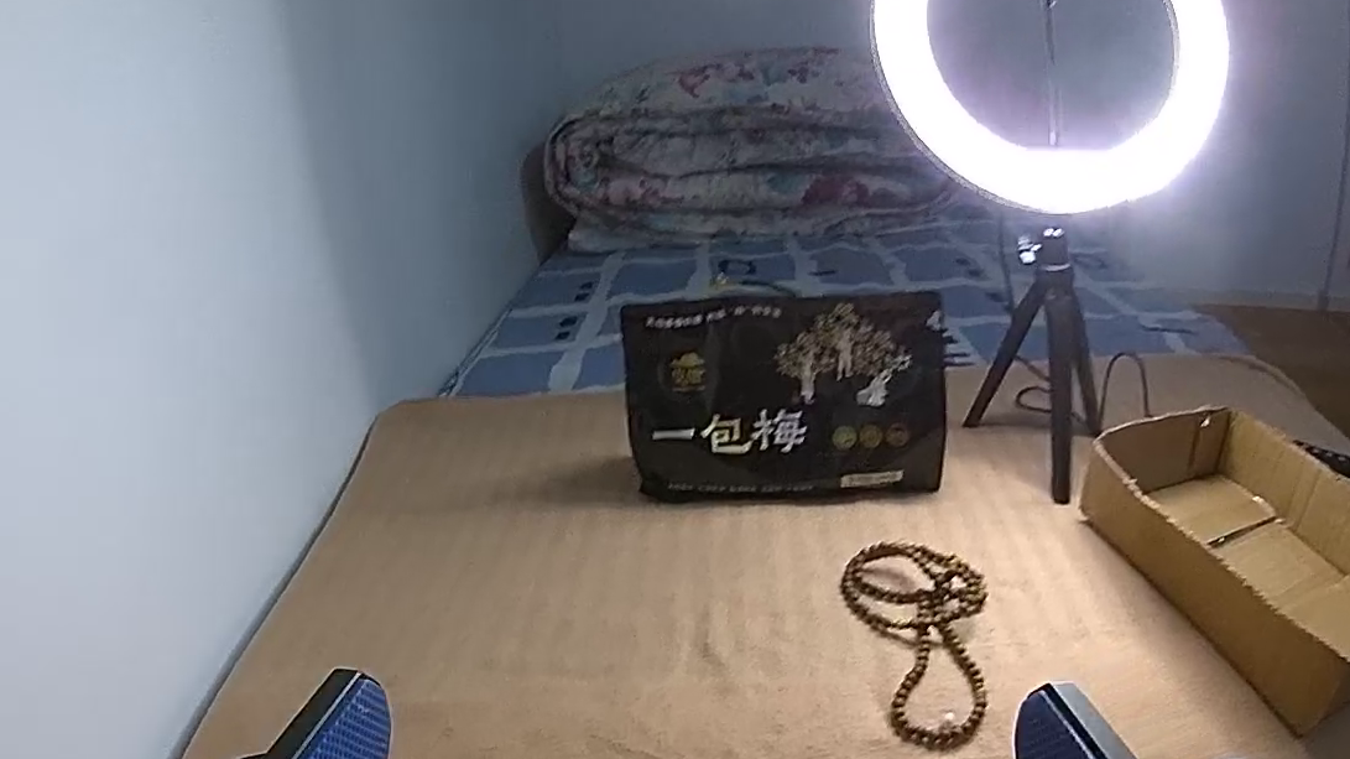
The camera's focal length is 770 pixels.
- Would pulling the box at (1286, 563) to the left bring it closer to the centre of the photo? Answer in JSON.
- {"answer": "yes"}
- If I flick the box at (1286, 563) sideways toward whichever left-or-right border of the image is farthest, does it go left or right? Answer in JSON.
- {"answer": "left"}
